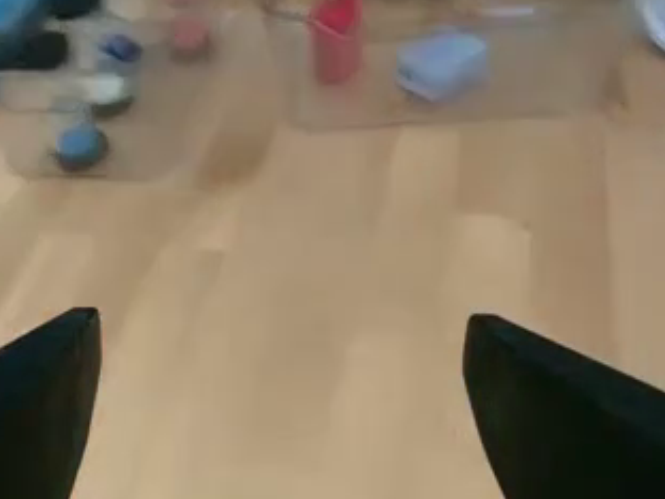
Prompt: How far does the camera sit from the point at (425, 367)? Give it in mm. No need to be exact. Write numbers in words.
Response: Four hundred one millimetres

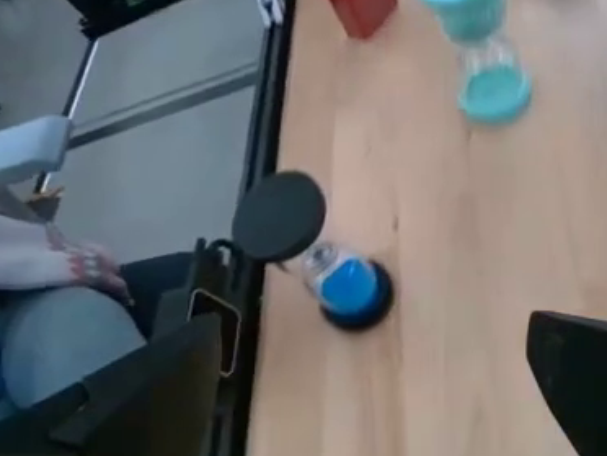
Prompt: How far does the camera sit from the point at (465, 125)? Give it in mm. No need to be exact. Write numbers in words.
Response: Three hundred forty-three millimetres

